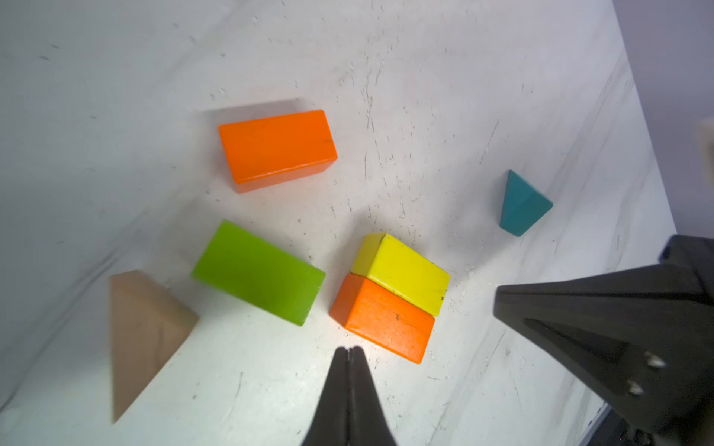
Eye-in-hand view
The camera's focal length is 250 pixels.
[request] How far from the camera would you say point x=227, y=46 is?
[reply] Approximately 16.0 centimeters
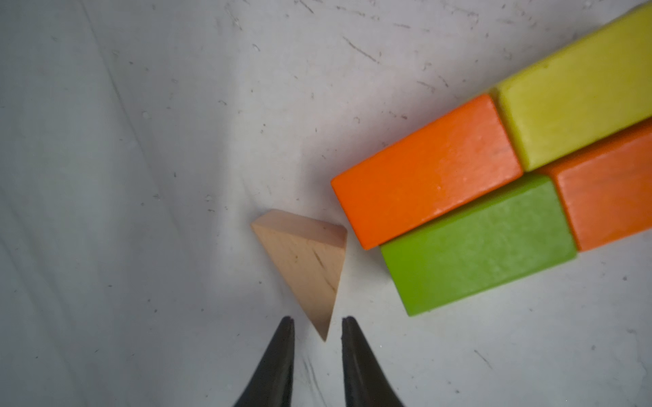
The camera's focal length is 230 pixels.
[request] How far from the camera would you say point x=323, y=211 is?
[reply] Approximately 11.9 centimeters
